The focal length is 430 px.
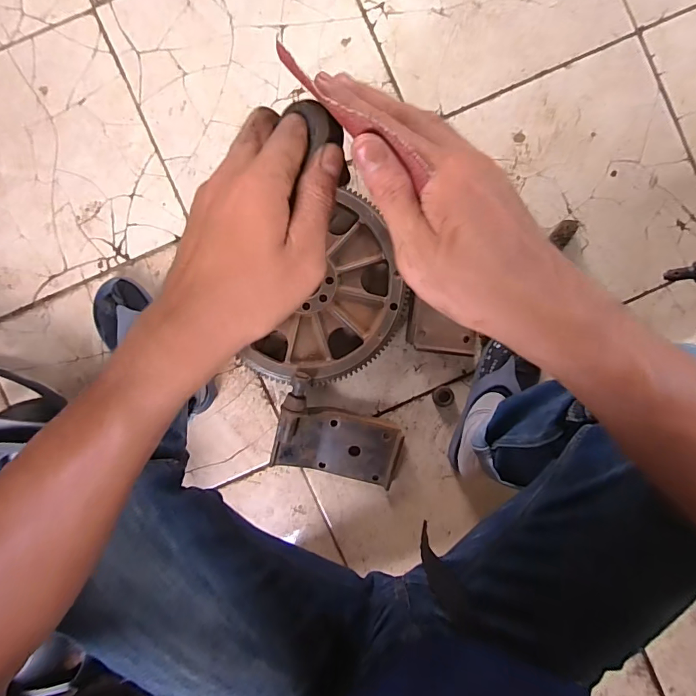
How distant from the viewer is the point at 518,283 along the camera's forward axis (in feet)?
0.639

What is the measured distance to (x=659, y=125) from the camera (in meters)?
0.714

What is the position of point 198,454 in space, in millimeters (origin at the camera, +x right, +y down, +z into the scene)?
(-247, 176, 710)

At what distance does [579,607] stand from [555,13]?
0.858m

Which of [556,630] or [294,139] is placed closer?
[294,139]

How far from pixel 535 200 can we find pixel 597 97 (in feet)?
0.662

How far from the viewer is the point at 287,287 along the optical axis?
0.205 meters

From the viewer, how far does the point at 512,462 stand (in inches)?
19.59

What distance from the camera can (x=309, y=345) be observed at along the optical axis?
681 millimetres

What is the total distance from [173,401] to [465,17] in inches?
31.71

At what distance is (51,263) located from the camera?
71.7cm

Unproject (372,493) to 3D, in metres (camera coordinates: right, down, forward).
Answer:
(0.041, 0.244, 0.720)

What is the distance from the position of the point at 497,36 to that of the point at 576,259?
390 mm

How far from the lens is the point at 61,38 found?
706mm

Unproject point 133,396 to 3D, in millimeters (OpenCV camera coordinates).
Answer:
(-98, 22, 196)

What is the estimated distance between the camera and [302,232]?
0.664ft

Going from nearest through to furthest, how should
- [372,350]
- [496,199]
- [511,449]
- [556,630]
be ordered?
[496,199]
[556,630]
[511,449]
[372,350]

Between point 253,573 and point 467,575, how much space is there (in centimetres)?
21.5

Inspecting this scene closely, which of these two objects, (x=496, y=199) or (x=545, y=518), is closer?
(x=496, y=199)

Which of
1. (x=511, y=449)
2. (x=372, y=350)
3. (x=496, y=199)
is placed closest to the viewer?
(x=496, y=199)

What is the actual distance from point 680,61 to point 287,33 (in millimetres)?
649

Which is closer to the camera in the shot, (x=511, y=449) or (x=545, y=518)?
(x=545, y=518)

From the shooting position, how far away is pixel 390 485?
72.0 centimetres
